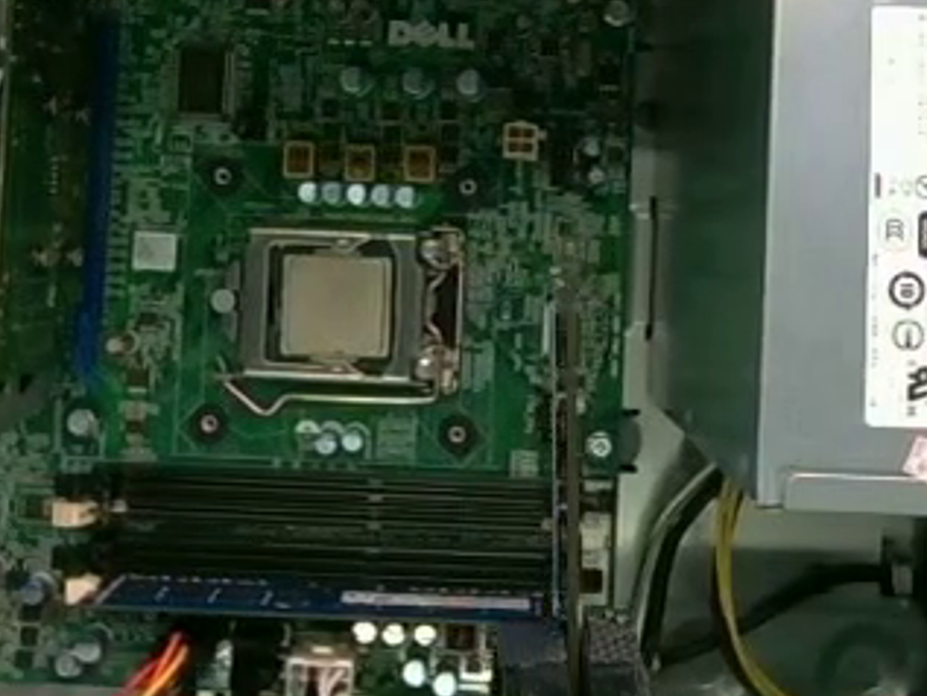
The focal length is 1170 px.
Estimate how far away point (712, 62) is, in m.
0.277
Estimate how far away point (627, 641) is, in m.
0.145
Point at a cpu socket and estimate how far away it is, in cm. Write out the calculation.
Location: (343, 305)
Edges: (241, 312), (460, 312)
Size in the image = 460 − 241 = 219 px
Physical size ≈ 6.6 cm
Depth = focal length × physical size / size in the image = 1170 × 6.6 / 219 = 35.3 cm
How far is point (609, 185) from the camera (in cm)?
35.6
